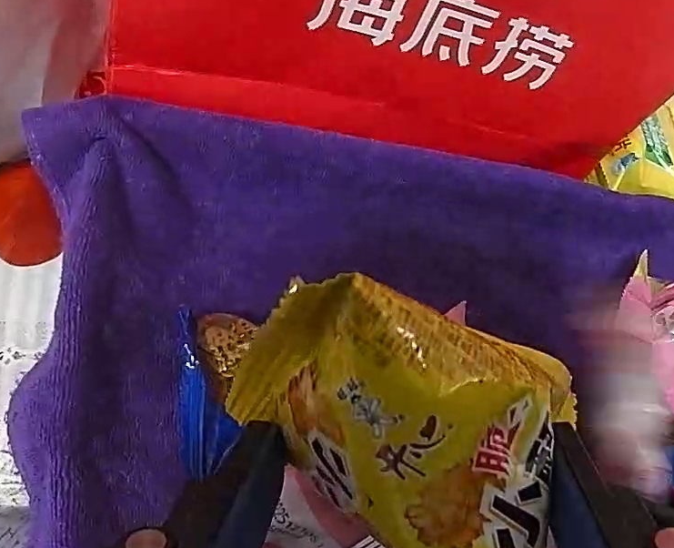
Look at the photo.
The camera is separated from the spot at column 6, row 497 by 0.14 metres.
The camera is separated from the purple terry towel near column 255, row 243 by 0.21 metres.
The camera is separated from the spot at column 316, row 16 by 0.17 metres.
The camera is separated from the spot at column 0, row 412 by 0.15 metres.
The camera is separated from the spot at column 431, row 468 by 0.09 metres.
The camera is separated from the spot at column 75, row 221 by 0.16 metres.
The distance of the purple terry towel near column 255, row 243 from the spot at column 614, row 18 is about 0.16 metres.
